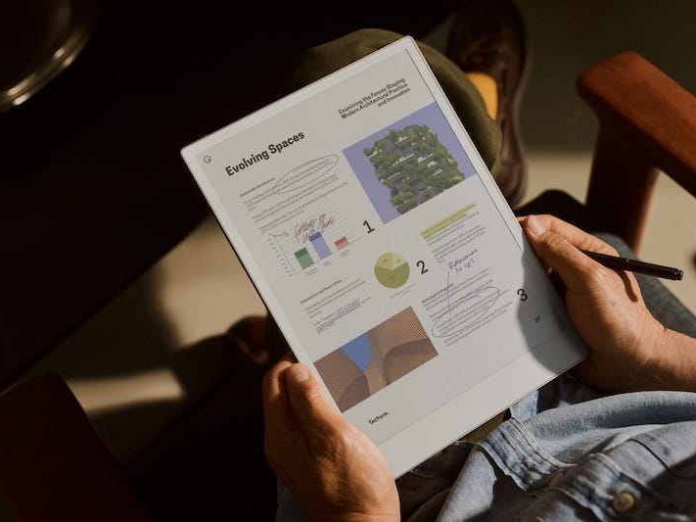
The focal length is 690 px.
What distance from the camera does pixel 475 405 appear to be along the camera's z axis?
65 centimetres

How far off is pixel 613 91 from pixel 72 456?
0.67m

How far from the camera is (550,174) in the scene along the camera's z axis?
131cm

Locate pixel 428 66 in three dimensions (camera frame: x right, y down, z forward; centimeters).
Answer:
(8, -19, 67)

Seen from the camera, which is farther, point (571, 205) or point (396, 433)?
point (571, 205)

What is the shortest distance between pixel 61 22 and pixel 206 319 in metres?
0.54

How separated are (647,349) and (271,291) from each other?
371 mm

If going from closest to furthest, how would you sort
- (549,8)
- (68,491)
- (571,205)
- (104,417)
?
(68,491), (571,205), (104,417), (549,8)

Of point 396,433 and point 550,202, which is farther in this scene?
point 550,202

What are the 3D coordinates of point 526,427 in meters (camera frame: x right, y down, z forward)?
(0.17, 0.16, 0.65)

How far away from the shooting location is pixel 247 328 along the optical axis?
1144mm

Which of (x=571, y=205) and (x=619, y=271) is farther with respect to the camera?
(x=571, y=205)

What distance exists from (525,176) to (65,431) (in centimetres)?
87

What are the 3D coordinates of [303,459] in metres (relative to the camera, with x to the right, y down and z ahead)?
(-0.04, 0.18, 0.63)

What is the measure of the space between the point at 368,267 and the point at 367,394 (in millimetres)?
117

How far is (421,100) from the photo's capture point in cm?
67

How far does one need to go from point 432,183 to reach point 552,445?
10.8 inches

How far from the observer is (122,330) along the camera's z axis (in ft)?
4.01

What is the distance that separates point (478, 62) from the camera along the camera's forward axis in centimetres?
117

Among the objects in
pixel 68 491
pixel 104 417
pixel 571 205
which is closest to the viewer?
pixel 68 491

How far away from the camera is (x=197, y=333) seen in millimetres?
1219

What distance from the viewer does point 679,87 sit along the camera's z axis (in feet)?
2.52

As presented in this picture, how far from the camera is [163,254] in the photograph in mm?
888
